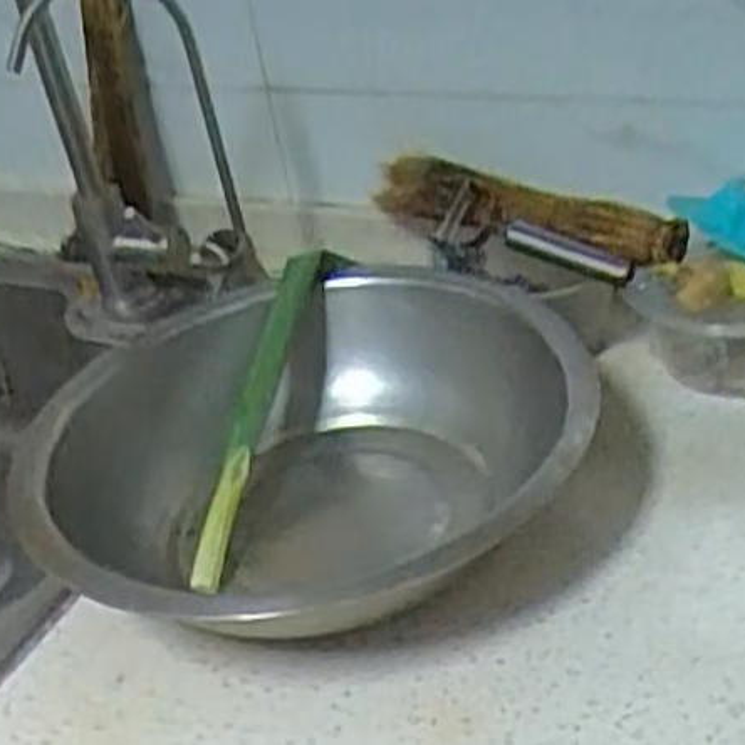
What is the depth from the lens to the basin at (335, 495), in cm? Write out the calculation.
Edge pixels: (25, 553), (594, 361)
Physical size parallel to the image plane ~ 36.4 cm
Size in the image = sqrt((594 - 25)**2 + (553 - 361)**2) = 601 px
Focal length ~ 1160 px
Distance = focal length * physical size / size in the image = 1160 * 36.4 / 601 = 70.3 cm
